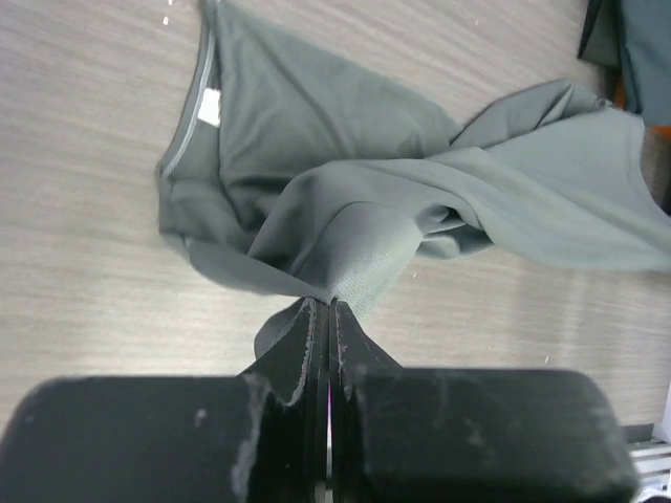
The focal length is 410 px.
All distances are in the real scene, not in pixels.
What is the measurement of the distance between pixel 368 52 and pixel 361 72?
1.9 cm

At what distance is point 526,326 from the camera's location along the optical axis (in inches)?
19.63

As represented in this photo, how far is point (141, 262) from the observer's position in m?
0.292

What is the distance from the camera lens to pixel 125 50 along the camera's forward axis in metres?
0.273

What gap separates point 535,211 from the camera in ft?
1.390

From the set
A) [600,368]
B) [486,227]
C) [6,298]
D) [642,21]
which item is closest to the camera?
[6,298]

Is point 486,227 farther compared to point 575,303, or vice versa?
point 575,303

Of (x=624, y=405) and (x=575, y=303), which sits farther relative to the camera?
(x=624, y=405)

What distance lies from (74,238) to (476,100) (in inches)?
15.05

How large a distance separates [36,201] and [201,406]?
0.962 ft

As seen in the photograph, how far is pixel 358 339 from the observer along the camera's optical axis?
0.325 ft

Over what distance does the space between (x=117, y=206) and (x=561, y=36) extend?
506mm

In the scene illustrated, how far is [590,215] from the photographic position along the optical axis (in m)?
0.439

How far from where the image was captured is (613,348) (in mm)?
597

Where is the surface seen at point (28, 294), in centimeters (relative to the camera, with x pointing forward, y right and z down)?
(26.2, -19.8, 2.7)

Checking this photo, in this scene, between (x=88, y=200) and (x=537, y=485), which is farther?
(x=88, y=200)

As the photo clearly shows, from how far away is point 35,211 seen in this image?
0.259m

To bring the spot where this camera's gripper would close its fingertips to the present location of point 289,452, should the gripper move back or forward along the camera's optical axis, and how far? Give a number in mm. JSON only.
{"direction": "back", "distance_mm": 93}

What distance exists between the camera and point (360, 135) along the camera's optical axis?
1.191 ft

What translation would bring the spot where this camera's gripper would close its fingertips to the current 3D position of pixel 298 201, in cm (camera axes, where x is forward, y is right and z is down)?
(14.3, -2.4, -5.5)

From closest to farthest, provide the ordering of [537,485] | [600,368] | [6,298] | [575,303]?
[537,485], [6,298], [575,303], [600,368]

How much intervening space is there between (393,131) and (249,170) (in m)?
0.143

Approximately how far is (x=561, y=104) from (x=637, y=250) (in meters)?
0.182

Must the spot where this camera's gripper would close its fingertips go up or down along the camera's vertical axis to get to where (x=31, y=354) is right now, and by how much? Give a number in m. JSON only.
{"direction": "down", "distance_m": 0.048}

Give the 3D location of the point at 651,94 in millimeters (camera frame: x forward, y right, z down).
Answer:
(476, 369, -186)

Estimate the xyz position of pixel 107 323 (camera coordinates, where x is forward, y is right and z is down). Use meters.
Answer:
(0.285, -0.160, 0.048)

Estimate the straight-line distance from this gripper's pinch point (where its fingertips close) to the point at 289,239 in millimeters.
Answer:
137
